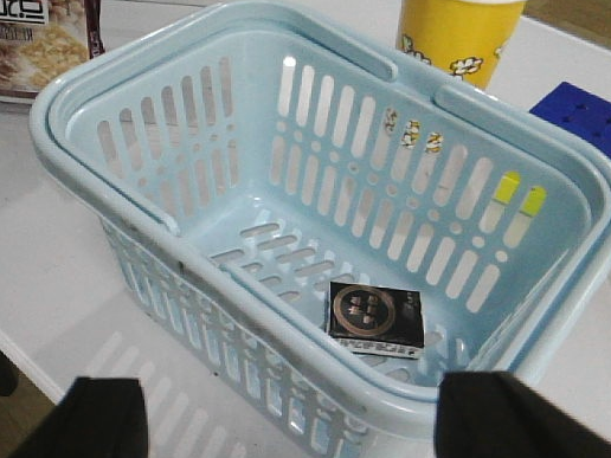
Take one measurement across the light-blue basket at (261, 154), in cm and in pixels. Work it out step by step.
True span: about 25.7 cm
Opposite edges: (205, 362), (406, 57)
Apparent span = sqrt((406 - 205)^2 + (362 - 57)^2) = 365 px
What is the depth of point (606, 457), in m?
0.079
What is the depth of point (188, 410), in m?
0.426
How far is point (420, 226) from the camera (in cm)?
45.2
